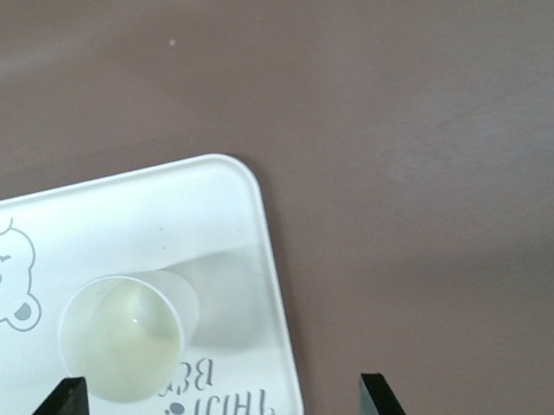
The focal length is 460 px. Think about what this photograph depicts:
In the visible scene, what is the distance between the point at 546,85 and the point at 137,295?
12.82 inches

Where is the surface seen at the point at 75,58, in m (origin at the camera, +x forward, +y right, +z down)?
(0.343, -0.154, -0.114)

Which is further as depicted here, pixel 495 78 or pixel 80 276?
pixel 80 276

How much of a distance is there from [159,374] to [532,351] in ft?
0.838

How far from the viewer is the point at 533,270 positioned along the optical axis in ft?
1.060

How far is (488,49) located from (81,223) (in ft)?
1.046

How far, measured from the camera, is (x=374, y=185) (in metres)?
0.330

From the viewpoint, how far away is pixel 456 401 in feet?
1.078

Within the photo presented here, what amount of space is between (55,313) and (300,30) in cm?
28.4

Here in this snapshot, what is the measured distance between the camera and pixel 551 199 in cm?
32.1

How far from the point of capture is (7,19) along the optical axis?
0.346 m

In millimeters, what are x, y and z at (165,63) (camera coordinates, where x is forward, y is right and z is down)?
(338, -83, -107)

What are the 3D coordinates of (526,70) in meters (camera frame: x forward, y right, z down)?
(0.321, 0.169, -0.093)

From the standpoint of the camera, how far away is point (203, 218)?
1.101ft

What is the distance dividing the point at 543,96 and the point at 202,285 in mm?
272

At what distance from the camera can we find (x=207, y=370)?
1.112ft

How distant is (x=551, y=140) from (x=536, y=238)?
6.8 cm

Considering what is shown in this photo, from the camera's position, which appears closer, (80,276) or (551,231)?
(551,231)

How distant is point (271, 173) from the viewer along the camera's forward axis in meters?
0.335

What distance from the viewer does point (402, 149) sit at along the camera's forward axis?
1.075 ft

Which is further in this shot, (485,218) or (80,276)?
(80,276)
